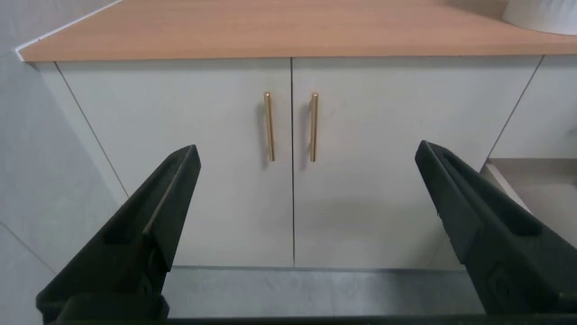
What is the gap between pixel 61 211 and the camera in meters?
0.55

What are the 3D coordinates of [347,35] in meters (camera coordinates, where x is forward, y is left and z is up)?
(0.498, -0.104, 0.233)

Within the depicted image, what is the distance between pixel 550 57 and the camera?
464mm

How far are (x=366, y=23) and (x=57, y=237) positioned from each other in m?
0.73

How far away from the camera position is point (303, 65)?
477 millimetres

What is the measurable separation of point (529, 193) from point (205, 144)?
75.9cm

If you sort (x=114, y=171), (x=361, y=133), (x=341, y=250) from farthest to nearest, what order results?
(x=341, y=250), (x=114, y=171), (x=361, y=133)

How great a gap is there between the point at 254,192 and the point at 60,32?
0.49m

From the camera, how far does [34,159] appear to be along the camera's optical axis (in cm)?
49.6

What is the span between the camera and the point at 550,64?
472mm

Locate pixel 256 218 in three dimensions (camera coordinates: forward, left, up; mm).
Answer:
(745, 79, -124)

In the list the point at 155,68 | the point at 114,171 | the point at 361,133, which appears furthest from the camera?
the point at 114,171

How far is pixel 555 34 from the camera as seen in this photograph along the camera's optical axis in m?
0.46

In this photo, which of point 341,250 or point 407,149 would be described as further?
point 341,250

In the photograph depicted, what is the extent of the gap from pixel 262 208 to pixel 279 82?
32.9 centimetres

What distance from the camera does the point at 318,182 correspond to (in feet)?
2.15

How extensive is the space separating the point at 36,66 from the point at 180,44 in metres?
0.27

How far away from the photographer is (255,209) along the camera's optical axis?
0.72 metres

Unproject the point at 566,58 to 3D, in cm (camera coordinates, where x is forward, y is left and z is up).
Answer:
(46.5, -45.9, 18.6)

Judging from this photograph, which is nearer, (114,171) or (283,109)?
(283,109)

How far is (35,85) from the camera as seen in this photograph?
0.49 metres

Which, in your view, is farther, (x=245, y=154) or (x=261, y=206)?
(x=261, y=206)

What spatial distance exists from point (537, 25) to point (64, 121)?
2.820 ft
